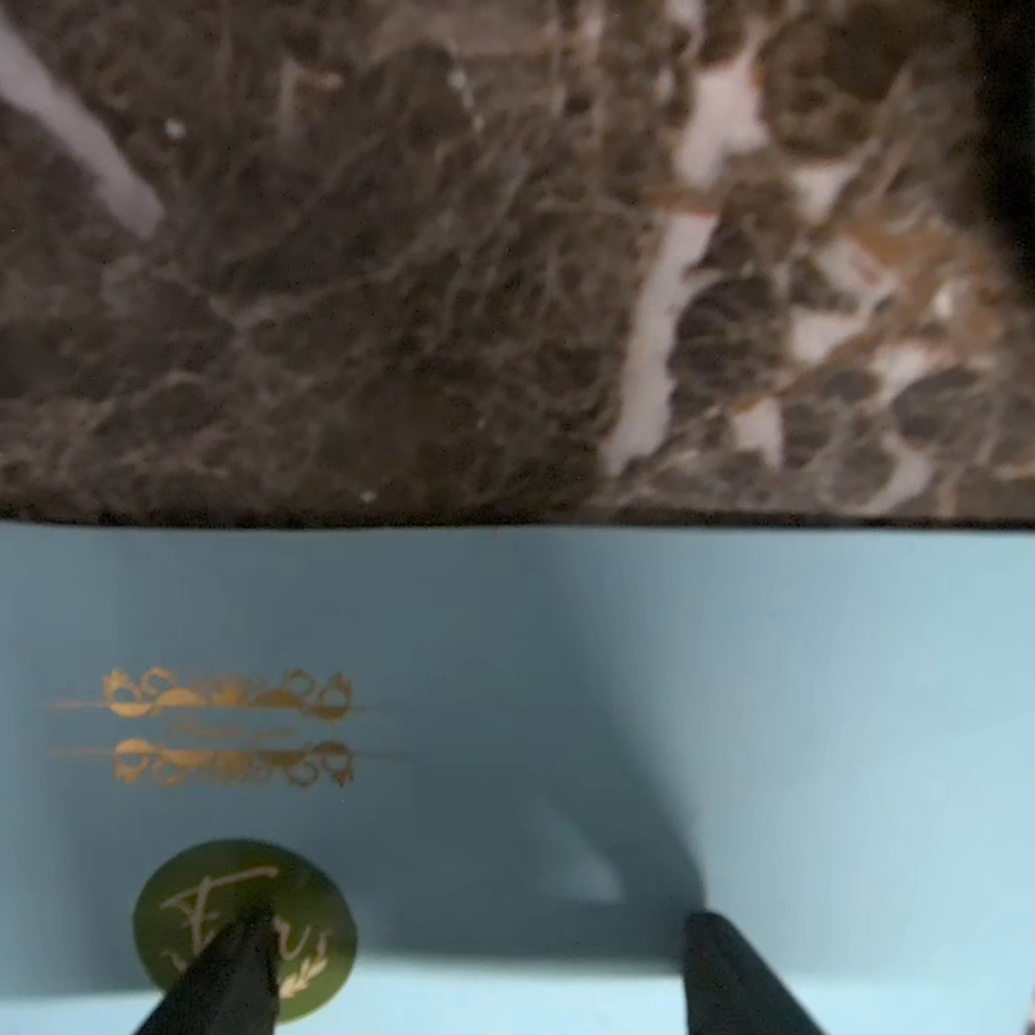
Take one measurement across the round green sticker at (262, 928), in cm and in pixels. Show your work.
Actual size: about 2.9 cm
Opposite edges: (139, 895), (355, 954)
Apparent size = sqrt((355 - 139)^2 + (954 - 895)^2) = 224 px
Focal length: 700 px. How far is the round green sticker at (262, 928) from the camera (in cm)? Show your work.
Distance from the camera = focal length * actual size / apparent size = 700 * 2.9 / 224 = 9.1 cm
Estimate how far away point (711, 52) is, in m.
0.066
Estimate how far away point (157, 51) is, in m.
0.065
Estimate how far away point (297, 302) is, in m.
0.072
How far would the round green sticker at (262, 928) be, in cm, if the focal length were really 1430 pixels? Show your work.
Distance from the camera = focal length * actual size / apparent size = 1430 * 2.9 / 224 = 18.5 cm
